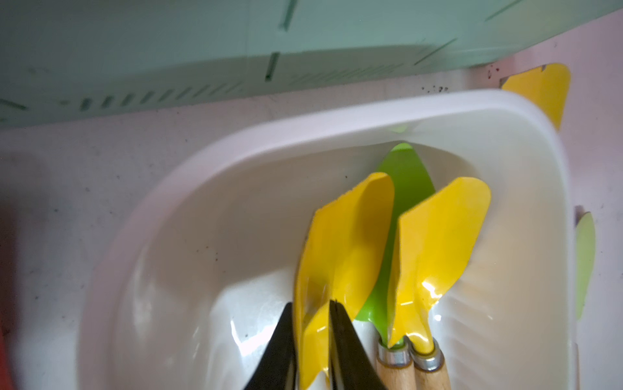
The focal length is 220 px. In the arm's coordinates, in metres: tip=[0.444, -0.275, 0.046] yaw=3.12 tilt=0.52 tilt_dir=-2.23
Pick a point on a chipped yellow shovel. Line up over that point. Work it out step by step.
Chipped yellow shovel: pixel (336, 275)
Spot straight below the gripper: (295, 283)
Error right in the image: about 0.015 m
Error up in the image: about 0.011 m
Image right, in the arm's axes = (cos(yaw), sin(yaw)) = (cos(3.12), sin(3.12)) = (-1.000, 0.022)
Image up, in the arm's axes = (-sin(yaw), cos(yaw)) = (-0.022, -1.000)
Move = error right * image right + error up * image up = 0.015 * (-1.000, 0.022) + 0.011 * (-0.022, -1.000) = (-0.015, -0.011) m
New position = tip + move = (0.444, -0.275) + (-0.015, -0.011) = (0.429, -0.286) m
Distance to move = sqrt((-0.015)^2 + (-0.011)^2) = 0.019 m
Lined up before moving (within 0.02 m)? 0.019 < 0.02, so yes
